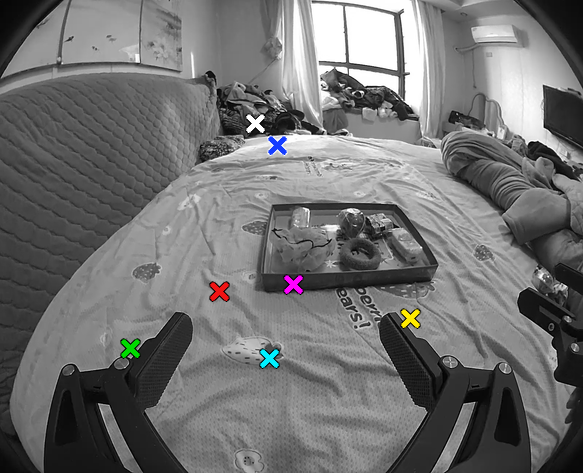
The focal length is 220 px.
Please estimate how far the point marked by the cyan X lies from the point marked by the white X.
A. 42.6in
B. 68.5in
B. 68.5in
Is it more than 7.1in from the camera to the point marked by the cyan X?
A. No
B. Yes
B. Yes
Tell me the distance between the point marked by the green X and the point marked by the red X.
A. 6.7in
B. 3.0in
A. 6.7in
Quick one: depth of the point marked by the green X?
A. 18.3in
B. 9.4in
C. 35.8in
B. 9.4in
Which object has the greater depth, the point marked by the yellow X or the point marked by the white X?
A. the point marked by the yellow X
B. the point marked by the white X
B. the point marked by the white X
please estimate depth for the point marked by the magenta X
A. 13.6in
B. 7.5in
A. 13.6in
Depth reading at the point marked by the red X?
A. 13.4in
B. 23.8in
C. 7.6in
A. 13.4in
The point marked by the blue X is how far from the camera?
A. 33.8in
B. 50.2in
B. 50.2in
